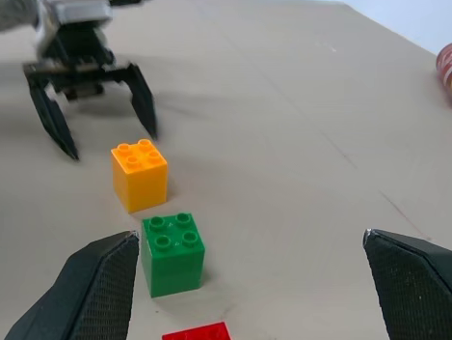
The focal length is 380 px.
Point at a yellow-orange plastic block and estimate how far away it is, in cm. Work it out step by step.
Location: (140, 167)
Endpoints: (134, 144), (147, 208)
Size in pixels = sqrt((147 - 134)^2 + (208 - 144)^2) = 65 px
Actual size ≈ 4.9 cm
Depth = focal length * actual size / size in pixels = 380 * 4.9 / 65 = 28.6 cm
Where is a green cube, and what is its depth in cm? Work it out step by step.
Location: (172, 245)
Endpoints: (165, 217), (180, 291)
Size in pixels = sqrt((180 - 165)^2 + (291 - 217)^2) = 76 px
Actual size ≈ 4.7 cm
Depth = focal length * actual size / size in pixels = 380 * 4.7 / 76 = 23.5 cm
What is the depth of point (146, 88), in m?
0.349
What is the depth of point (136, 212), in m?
0.286
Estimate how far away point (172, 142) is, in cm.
35.5
